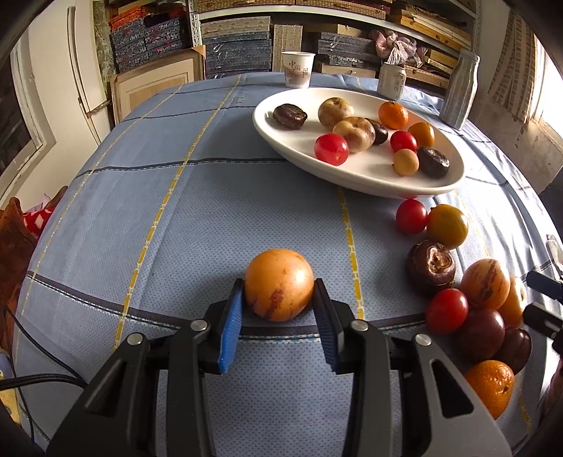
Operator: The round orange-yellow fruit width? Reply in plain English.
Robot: roughly 1.4 inches
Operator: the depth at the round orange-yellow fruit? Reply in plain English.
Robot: The depth is 4.1 inches.
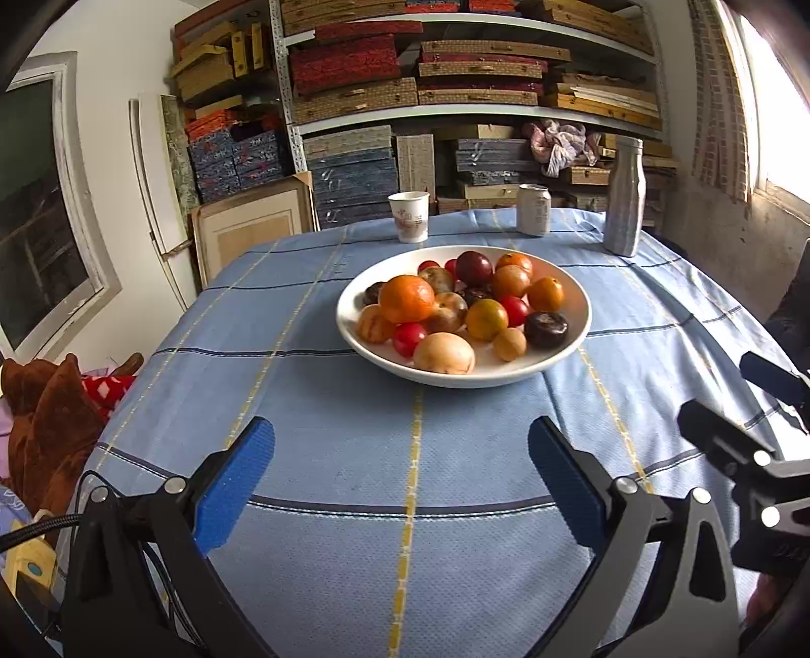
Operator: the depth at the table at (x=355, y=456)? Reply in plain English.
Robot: The depth is 8.2 inches.
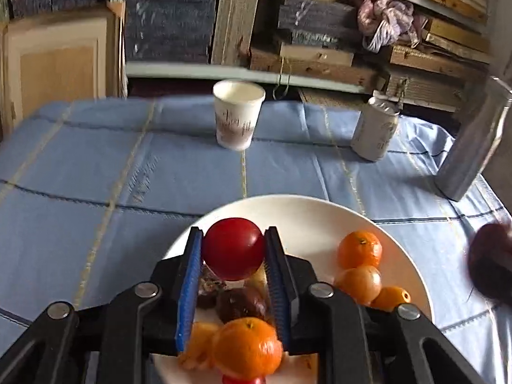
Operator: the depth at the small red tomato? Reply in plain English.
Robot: The depth is 4.4 inches.
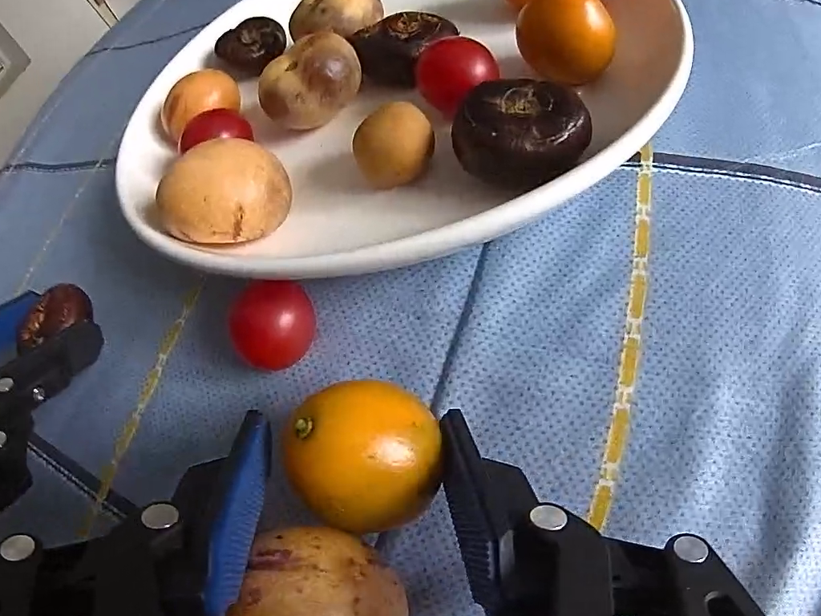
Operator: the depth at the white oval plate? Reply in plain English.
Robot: The depth is 4.4 inches.
